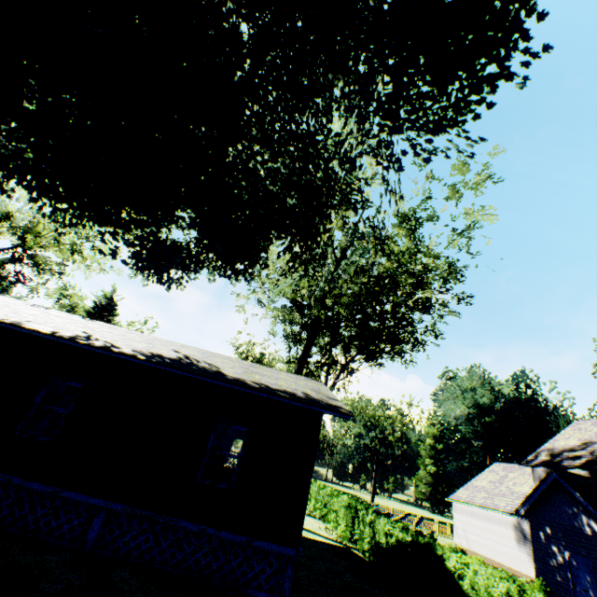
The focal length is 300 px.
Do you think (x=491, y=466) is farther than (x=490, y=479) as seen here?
Yes

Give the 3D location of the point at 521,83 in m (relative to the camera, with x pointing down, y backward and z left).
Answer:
(-6.91, -9.59, -7.18)

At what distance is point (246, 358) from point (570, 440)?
43.3 metres

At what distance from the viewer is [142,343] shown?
36.0ft

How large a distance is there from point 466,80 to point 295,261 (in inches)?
368

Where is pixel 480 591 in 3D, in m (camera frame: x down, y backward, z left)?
(7.00, -7.12, -4.35)

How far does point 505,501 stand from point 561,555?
12.0 metres

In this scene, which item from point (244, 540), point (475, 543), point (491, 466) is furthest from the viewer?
point (491, 466)

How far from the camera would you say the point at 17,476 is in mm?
7621

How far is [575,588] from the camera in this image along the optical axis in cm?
1355

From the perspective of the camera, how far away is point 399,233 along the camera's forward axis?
23219 millimetres

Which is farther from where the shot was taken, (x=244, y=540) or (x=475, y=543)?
(x=475, y=543)

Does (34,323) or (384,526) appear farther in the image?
(384,526)

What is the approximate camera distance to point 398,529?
11766 mm

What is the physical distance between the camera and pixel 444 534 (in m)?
30.9

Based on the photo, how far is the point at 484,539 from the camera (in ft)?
81.7

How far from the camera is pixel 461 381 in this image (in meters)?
76.6

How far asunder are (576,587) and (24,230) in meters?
41.6

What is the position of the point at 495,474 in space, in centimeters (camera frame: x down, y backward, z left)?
(1760, -2988, -1975)

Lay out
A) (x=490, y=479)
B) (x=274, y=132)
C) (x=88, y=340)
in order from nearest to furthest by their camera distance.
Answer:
(x=88, y=340) < (x=274, y=132) < (x=490, y=479)

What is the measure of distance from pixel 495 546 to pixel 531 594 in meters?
24.1

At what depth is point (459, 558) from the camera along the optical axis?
8.71 metres

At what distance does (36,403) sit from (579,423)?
3533 cm
